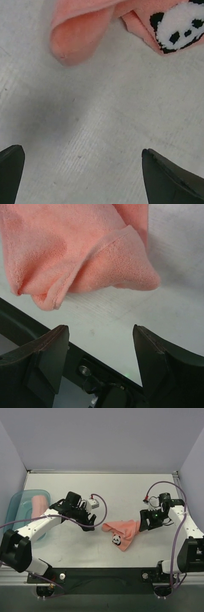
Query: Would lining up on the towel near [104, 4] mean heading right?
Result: Yes
